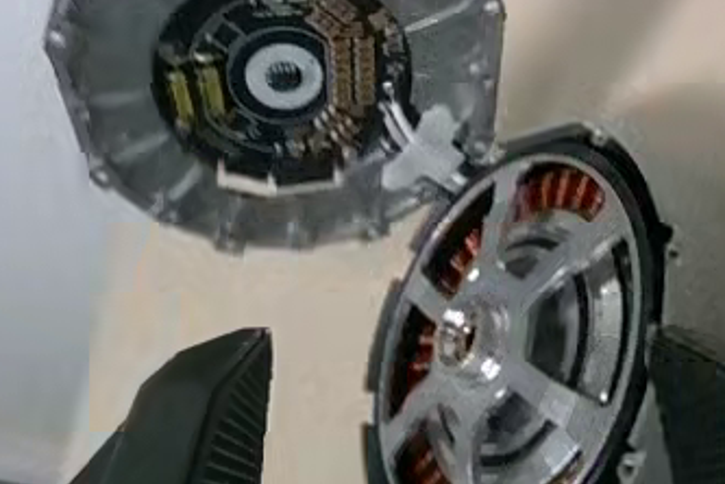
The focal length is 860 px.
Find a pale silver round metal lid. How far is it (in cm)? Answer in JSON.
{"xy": [268, 16], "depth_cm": 16.9}
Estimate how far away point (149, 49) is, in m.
0.169
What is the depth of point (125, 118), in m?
0.173
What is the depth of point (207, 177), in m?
0.186
